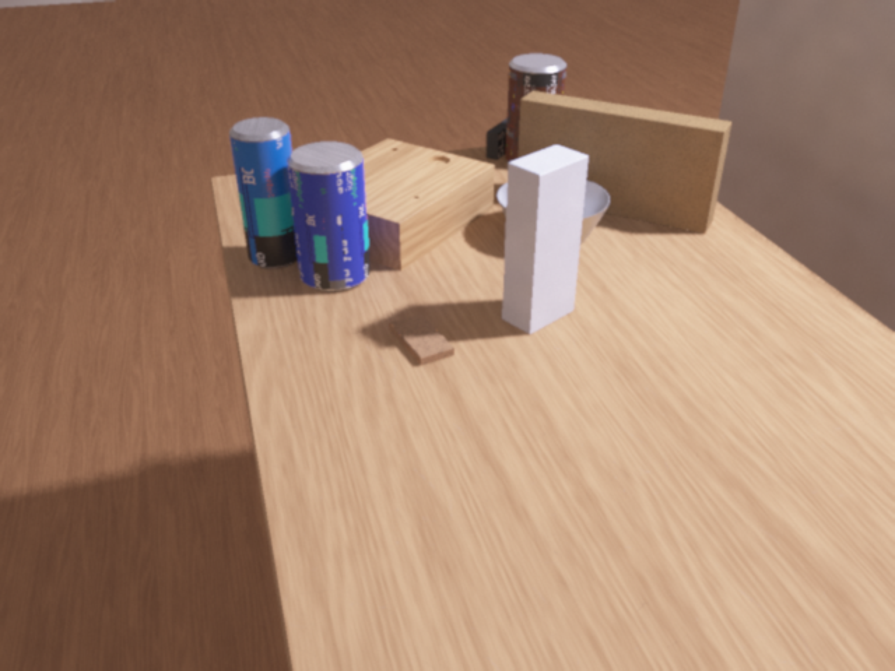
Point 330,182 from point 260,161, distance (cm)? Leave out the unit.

7.9

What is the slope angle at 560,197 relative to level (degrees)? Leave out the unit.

90

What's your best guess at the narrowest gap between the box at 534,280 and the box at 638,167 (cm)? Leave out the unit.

19.3

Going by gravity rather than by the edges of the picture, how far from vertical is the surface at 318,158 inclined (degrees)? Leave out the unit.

90

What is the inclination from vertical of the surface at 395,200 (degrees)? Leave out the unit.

90

